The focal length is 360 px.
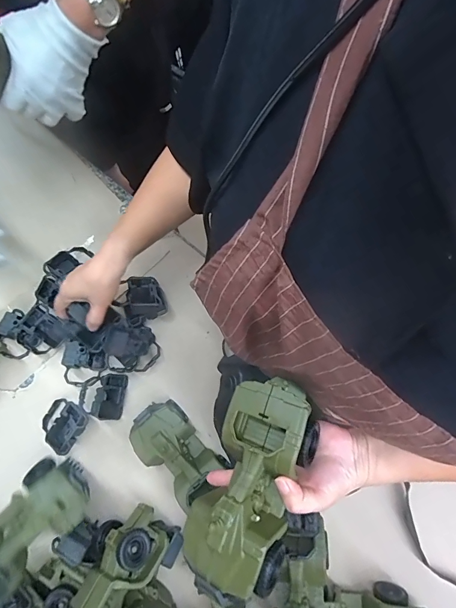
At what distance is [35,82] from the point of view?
425 mm

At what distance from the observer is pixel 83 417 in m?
0.544

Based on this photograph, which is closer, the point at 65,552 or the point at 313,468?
the point at 313,468

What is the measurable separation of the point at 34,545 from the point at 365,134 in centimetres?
63.6

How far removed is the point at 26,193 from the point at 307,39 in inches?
28.10

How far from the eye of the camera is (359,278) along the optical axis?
18.4 centimetres

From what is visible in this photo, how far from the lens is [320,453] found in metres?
0.356

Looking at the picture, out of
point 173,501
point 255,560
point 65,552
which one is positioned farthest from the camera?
point 173,501

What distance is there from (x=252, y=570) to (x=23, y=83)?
559 millimetres

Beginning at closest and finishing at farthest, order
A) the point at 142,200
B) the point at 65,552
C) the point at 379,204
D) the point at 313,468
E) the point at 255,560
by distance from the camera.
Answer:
the point at 379,204 → the point at 255,560 → the point at 313,468 → the point at 142,200 → the point at 65,552

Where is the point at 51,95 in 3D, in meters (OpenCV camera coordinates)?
(-0.218, -0.258, 0.440)

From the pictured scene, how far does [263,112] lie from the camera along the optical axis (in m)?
0.193

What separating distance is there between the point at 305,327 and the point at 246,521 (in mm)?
202

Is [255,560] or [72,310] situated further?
[72,310]

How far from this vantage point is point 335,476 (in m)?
0.337

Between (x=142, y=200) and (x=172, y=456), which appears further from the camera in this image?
(x=172, y=456)

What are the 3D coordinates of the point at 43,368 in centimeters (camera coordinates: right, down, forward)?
(-31.0, 10.7, 59.6)

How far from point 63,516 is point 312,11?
57.1 cm

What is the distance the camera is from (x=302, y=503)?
316mm

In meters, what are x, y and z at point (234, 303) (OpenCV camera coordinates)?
(0.005, 0.000, 0.270)

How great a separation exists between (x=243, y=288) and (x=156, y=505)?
0.467 metres

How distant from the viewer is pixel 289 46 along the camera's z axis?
0.174 metres

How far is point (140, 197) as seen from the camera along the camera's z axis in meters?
0.430
